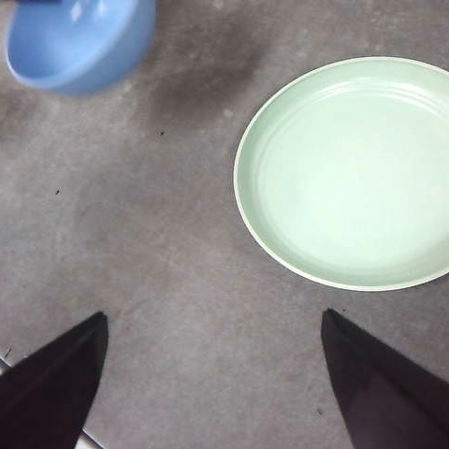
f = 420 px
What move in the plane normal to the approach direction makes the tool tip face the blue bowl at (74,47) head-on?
13.2cm left, 8.2cm up

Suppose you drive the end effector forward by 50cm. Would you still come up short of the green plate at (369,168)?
no

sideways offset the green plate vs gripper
12.4cm right

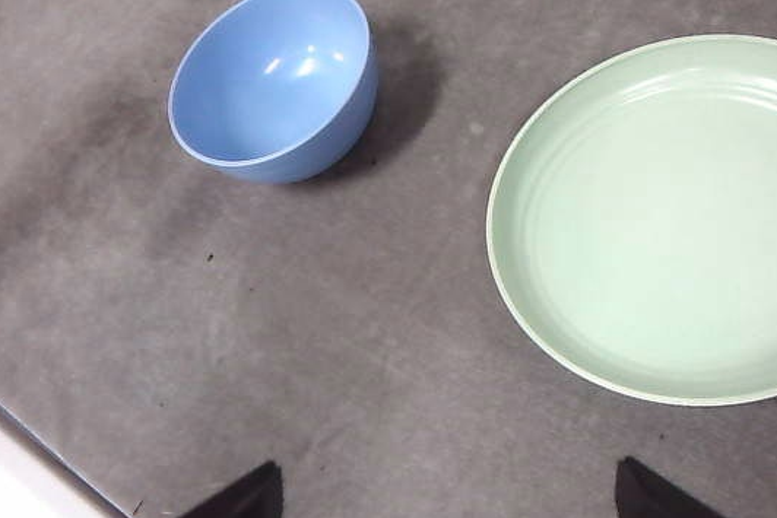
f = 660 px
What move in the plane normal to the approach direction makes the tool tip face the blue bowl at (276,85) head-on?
11.6cm left, 6.1cm up

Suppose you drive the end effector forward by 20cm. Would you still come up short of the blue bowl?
yes

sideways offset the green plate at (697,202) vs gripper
12.6cm right

